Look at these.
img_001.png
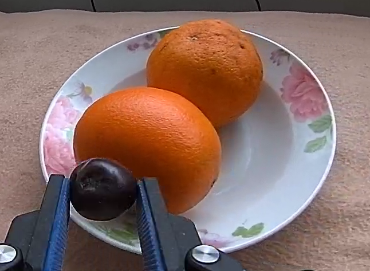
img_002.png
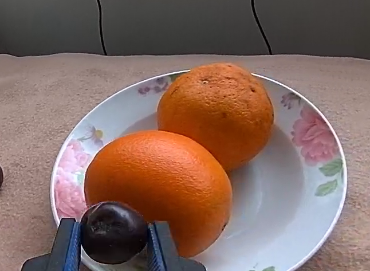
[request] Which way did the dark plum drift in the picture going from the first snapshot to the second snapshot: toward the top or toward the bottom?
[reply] toward the bottom
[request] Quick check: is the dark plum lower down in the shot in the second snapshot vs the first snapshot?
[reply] yes
